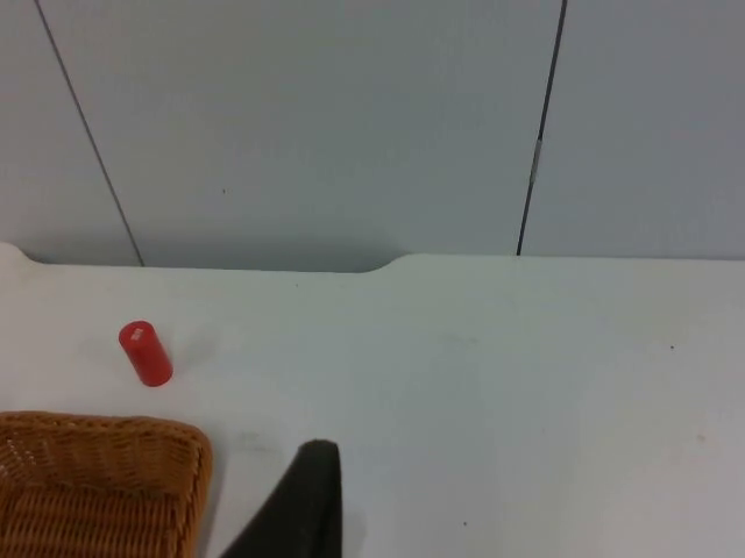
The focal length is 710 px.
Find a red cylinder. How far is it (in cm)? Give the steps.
Pixel: (137, 340)
Edges: (130, 361), (160, 346)
Size in pixels = √((160 - 130)² + (361 - 346)²) = 34 px
Physical size ≈ 2.6 cm
Depth = focal length × physical size / size in pixels = 710 × 2.6 / 34 = 54.3 cm
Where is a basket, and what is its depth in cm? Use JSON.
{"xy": [101, 487], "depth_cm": 55.0}
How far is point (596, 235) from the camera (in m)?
0.687
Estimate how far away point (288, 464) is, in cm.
56.4
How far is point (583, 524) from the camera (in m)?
0.523
